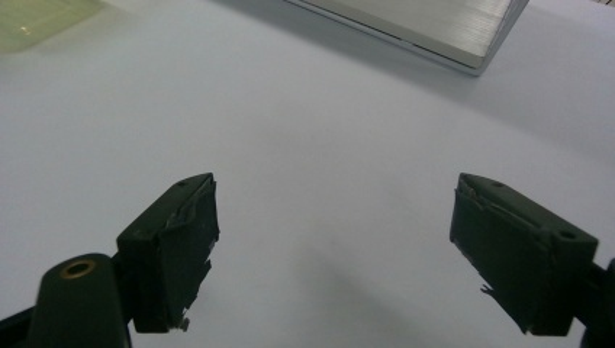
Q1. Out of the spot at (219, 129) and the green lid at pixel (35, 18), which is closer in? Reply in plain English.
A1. The spot at (219, 129), it seems.

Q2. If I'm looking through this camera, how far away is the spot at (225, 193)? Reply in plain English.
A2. The spot at (225, 193) sits about 0.161 meters away.

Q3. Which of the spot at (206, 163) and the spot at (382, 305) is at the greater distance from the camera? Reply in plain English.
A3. The spot at (206, 163) is the more distant one.

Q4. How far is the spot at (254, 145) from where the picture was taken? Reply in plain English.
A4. Approximately 0.180 meters.

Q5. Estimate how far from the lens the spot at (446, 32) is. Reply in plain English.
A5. The depth is 0.237 meters.

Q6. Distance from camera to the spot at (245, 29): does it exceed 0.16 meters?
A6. Yes

